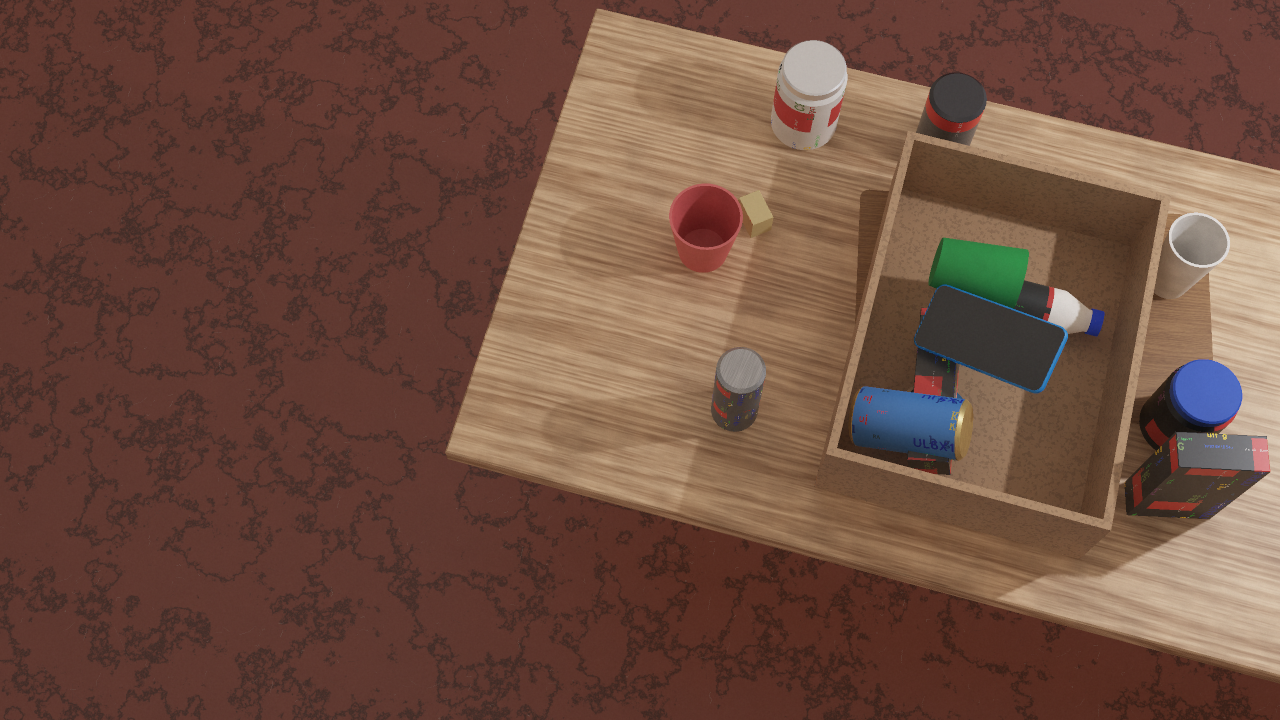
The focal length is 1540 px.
The can at pixel <737, 388> and the block at pixel <755, 214> sit about 0.9 feet from each other.
From the lens, the block at pixel <755, 214> is about 5.9 feet away.
The range from the camera to the can at pixel <737, 388> is 5.3 feet.
The distance from the camera to the cup at pixel <705, 225> is 6.0 feet.
The image puts the surface at <634, 32> at a depth of 6.4 feet.
The image puts the surface at <1073, 634> at a depth of 7.8 feet.
The estimated depth of the surface at <1124, 391> from the camera is 5.4 feet.
